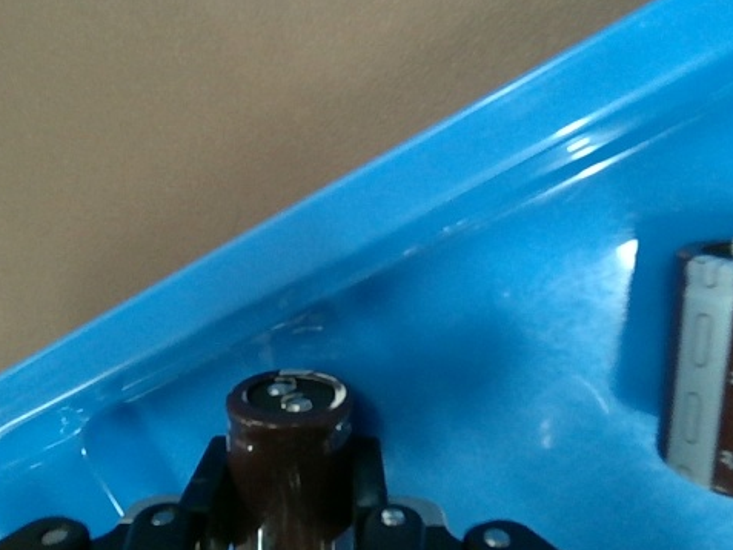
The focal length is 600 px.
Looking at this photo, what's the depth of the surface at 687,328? 4.8 in
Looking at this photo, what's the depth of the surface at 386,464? 6.2 in
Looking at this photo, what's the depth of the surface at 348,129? 5.6 in
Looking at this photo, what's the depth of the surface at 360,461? 5.8 in
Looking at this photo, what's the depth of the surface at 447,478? 6.2 in
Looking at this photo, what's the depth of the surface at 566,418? 5.8 in
